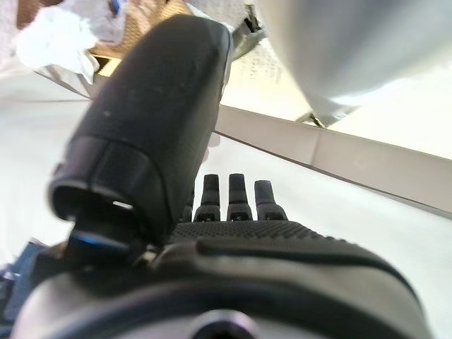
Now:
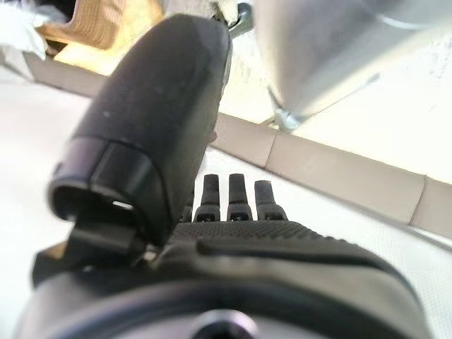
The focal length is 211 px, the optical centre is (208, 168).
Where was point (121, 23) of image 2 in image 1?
hidden
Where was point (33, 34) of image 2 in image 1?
[77, 48]
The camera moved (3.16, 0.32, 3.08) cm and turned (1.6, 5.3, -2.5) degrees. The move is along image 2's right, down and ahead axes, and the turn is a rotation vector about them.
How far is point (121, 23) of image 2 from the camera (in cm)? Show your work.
In image 1: hidden, so can't triangulate
Estimated depth ≈ 56.3 cm
